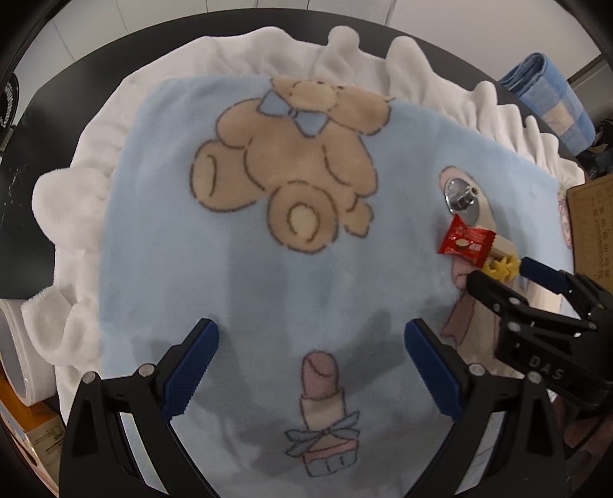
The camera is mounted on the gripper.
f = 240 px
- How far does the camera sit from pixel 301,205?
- Somewhere near 12.6 centimetres.
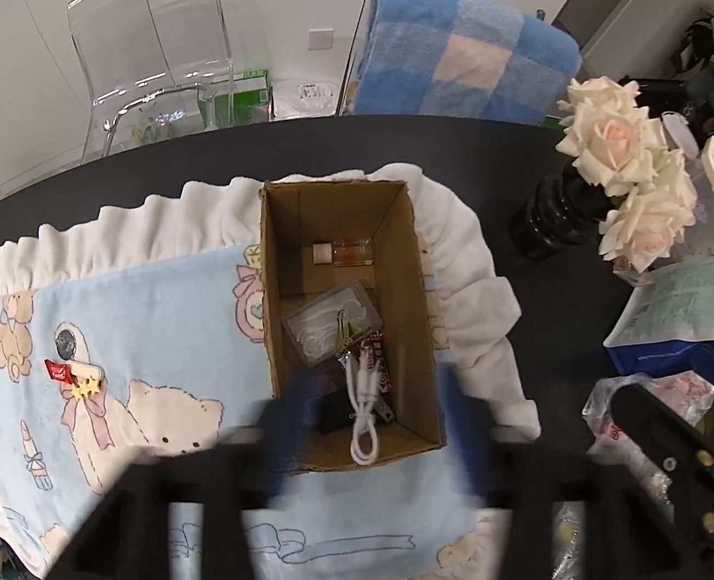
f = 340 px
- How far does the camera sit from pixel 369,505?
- Somewhere near 30.6 centimetres.
